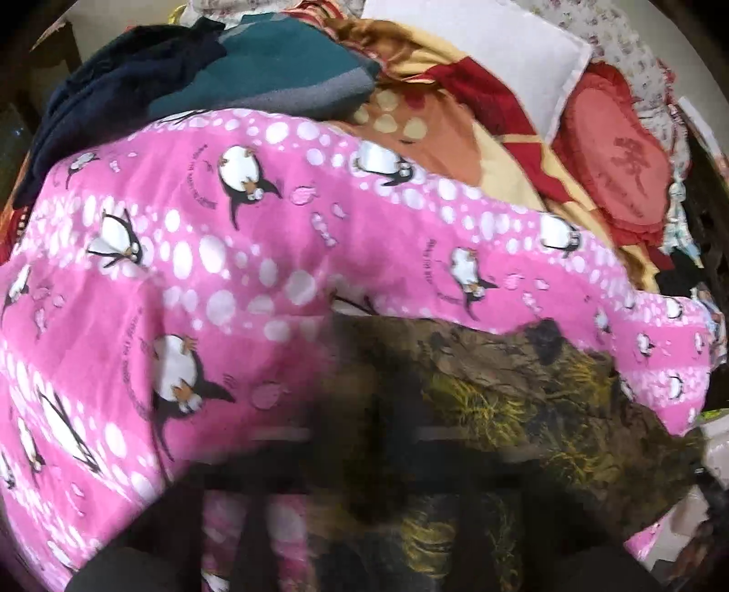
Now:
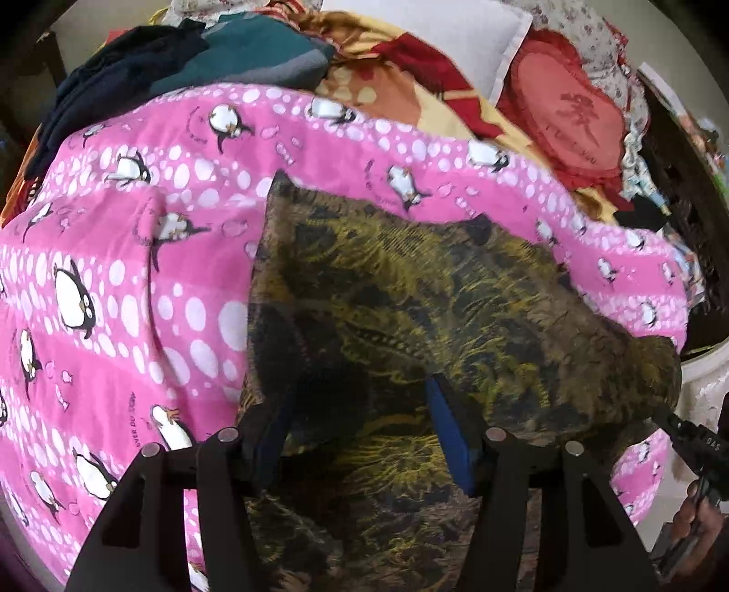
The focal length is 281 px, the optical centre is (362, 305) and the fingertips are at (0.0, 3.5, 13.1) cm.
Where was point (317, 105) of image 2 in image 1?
[365, 153]
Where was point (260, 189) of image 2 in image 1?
[293, 288]
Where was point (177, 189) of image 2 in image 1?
[178, 280]
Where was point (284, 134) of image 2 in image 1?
[322, 198]
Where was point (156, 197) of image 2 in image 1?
[149, 304]
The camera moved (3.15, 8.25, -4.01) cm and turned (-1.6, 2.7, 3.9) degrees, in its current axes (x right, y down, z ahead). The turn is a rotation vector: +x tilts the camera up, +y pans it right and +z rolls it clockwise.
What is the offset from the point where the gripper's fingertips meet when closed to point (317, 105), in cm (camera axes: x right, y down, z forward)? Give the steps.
Match in image 1: (365, 153)
Lens distortion: too large to triangulate
Estimated depth ≈ 23.2 cm
Right of the camera ≈ -4.6 cm
Down from the camera ≈ -20.6 cm
Offset = (right, down, depth) - fingertips = (-4.6, -20.6, 23.2) - (0.0, 3.5, 13.1) = (-4.6, -24.1, 10.1) cm
Between the fingers? no
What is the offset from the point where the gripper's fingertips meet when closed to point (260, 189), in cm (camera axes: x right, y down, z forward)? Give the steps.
Match in image 1: (293, 288)
Lens distortion: too large to triangulate
Estimated depth ≈ 20.2 cm
Right of the camera ≈ -8.2 cm
Down from the camera ≈ -9.4 cm
Offset = (right, down, depth) - fingertips = (-8.2, -9.4, 20.2) - (0.0, 3.5, 13.1) = (-8.2, -12.9, 7.1) cm
Between the fingers? no
